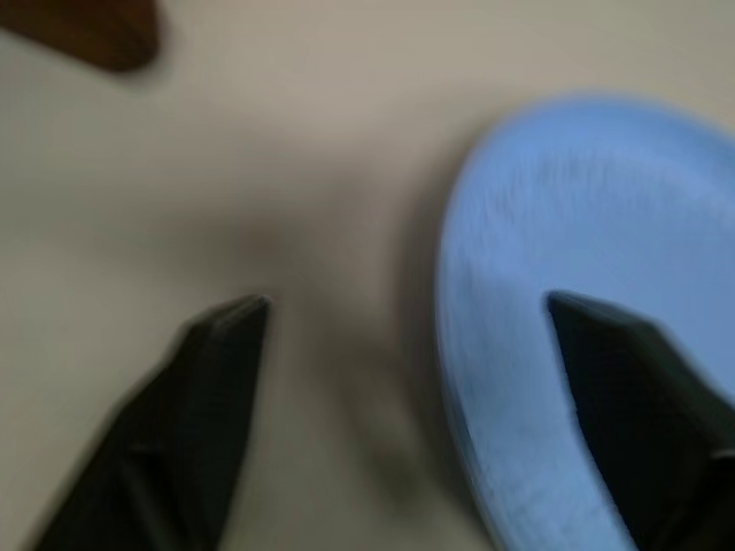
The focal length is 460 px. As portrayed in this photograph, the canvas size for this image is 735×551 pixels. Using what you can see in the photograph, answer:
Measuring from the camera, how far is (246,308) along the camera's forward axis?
0.294 ft

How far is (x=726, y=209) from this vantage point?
0.616 feet

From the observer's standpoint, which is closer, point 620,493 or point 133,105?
point 620,493

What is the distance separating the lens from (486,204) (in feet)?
0.465

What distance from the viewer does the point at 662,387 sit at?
0.222 feet

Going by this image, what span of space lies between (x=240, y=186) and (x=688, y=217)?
0.179m

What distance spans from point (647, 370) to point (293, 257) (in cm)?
8.6

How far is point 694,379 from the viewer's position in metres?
0.066

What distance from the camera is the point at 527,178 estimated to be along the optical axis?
0.511 feet

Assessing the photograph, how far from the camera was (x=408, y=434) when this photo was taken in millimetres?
114

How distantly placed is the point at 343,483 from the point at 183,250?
70 mm

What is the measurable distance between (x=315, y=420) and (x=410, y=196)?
76 millimetres

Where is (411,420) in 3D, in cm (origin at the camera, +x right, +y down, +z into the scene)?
(1.3, 3.7, 11.6)

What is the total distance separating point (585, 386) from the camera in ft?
0.286

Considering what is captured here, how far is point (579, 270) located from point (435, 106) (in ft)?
0.257

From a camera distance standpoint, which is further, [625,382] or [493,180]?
[493,180]

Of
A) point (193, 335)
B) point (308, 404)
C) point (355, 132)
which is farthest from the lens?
point (355, 132)

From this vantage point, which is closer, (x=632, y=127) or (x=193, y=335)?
(x=193, y=335)

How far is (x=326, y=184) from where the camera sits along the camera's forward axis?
0.139 meters

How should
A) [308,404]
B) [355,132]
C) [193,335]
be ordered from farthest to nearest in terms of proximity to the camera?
[355,132], [308,404], [193,335]

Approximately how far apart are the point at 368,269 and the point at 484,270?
35 mm

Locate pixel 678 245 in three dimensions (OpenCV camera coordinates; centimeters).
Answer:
(12.7, -1.2, 17.9)

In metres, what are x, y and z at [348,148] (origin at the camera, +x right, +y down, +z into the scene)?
(-0.004, -0.041, 0.147)
